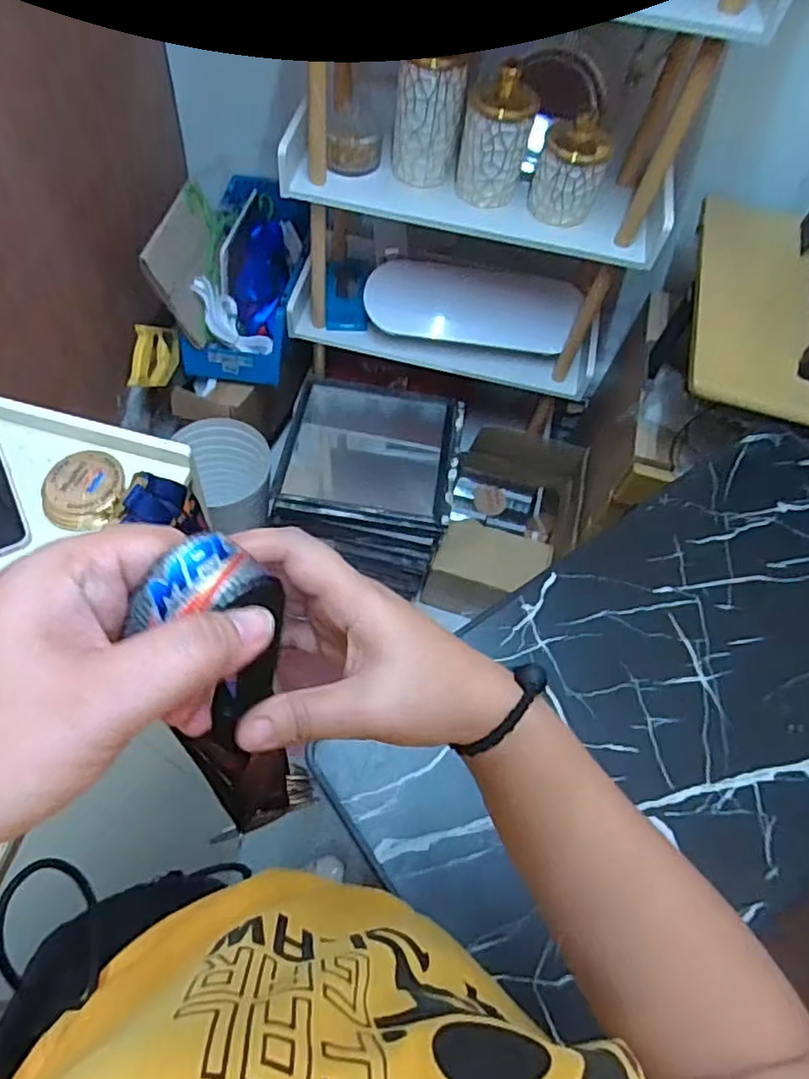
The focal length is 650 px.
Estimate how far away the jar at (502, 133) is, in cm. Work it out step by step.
Endpoints: (515, 57), (475, 207)
True size: about 24.5 cm
Apparent size = sqrt((515 - 475)^2 + (207 - 57)^2) = 155 px
Depth = focal length * true size / apparent size = 650 * 24.5 / 155 = 102.7 cm
